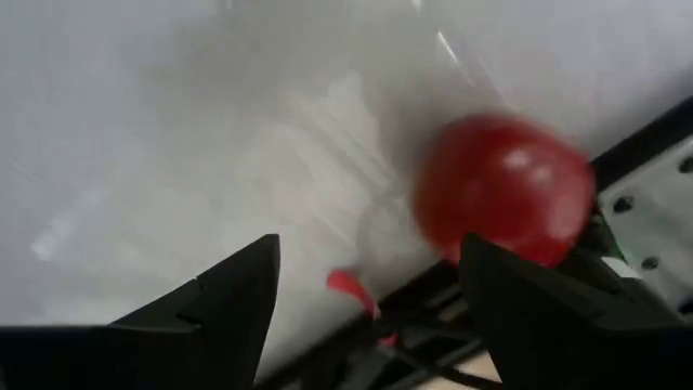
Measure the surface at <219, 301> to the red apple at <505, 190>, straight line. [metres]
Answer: approximately 0.112 metres
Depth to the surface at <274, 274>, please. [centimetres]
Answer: approximately 9.8 centimetres
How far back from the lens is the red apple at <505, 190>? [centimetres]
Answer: approximately 13.7 centimetres
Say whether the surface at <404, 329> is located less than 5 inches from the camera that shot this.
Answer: no
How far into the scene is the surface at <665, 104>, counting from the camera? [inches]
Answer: approximately 6.4 inches
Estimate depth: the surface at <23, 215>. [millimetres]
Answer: approximately 162 millimetres
